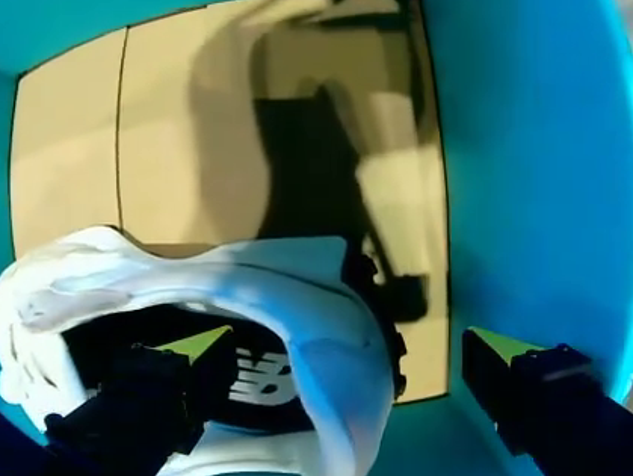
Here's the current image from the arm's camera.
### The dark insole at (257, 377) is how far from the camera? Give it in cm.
14.3 centimeters

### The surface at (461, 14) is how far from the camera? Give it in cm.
12.0 centimeters

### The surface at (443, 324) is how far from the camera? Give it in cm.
19.1 centimeters

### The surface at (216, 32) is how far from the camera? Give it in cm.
17.2 centimeters

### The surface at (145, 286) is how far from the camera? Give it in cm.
10.0 centimeters

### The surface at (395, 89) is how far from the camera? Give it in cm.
17.5 centimeters

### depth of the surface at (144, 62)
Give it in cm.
17.5 centimeters

